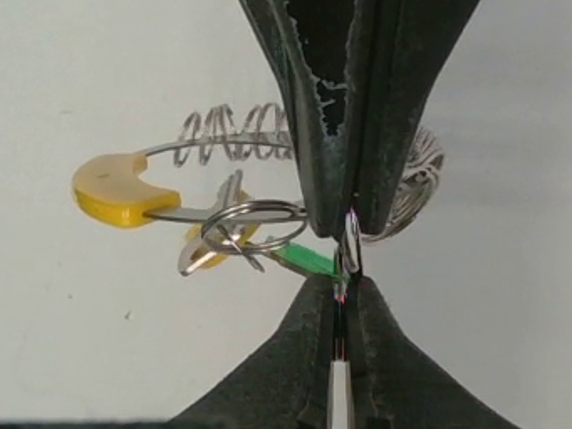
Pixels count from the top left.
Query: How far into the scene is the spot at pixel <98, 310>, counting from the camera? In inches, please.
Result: 13.2 in
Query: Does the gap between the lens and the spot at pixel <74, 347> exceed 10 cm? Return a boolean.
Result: True
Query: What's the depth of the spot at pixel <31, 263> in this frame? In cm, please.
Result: 32.3 cm
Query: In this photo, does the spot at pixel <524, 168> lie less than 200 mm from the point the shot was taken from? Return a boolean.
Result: False
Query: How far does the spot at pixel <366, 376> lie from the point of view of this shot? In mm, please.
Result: 91 mm
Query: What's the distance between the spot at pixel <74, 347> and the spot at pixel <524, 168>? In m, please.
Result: 0.252 m
